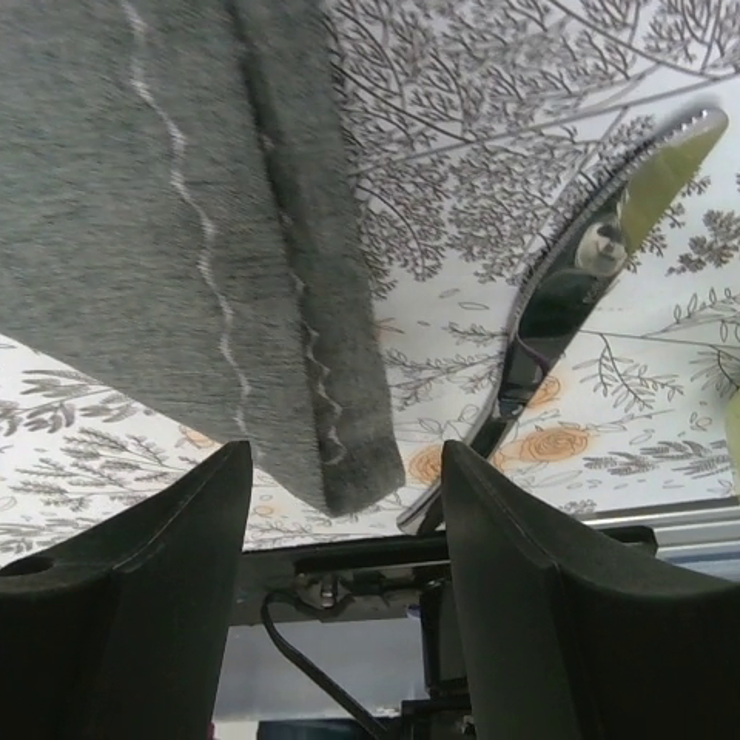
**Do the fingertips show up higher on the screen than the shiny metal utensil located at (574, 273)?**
No.

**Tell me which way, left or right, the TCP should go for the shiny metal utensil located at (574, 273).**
Right.

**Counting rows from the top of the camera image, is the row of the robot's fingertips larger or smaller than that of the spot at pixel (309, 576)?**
Smaller.

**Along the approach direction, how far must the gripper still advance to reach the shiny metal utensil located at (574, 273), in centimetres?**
4.8 centimetres.

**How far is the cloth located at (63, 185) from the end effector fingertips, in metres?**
0.095 metres.

